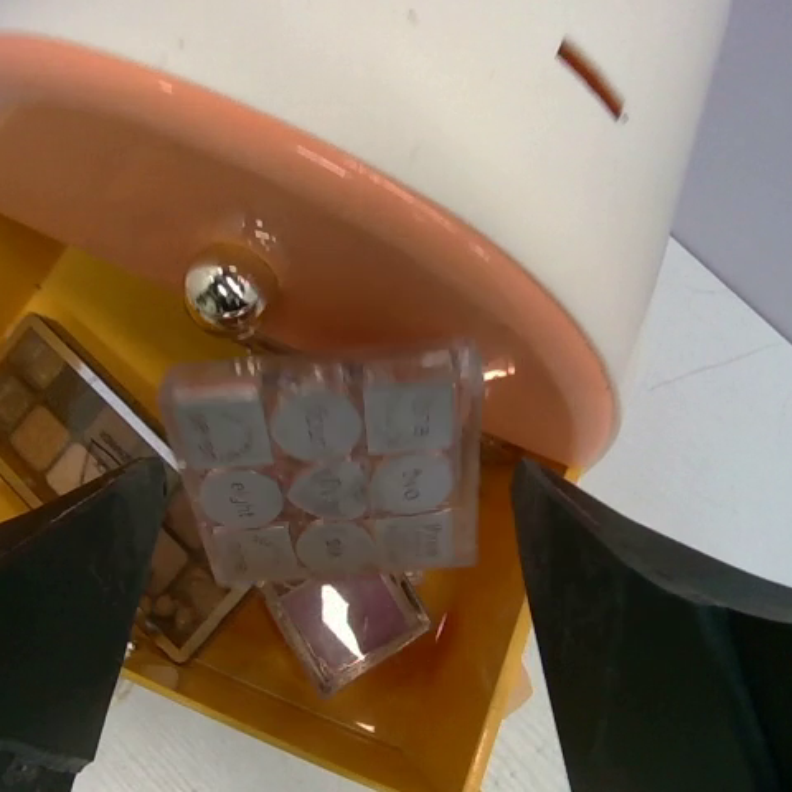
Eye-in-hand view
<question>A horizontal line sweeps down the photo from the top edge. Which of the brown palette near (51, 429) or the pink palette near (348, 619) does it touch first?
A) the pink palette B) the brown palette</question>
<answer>B</answer>
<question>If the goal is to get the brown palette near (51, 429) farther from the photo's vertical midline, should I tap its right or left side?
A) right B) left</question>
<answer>A</answer>
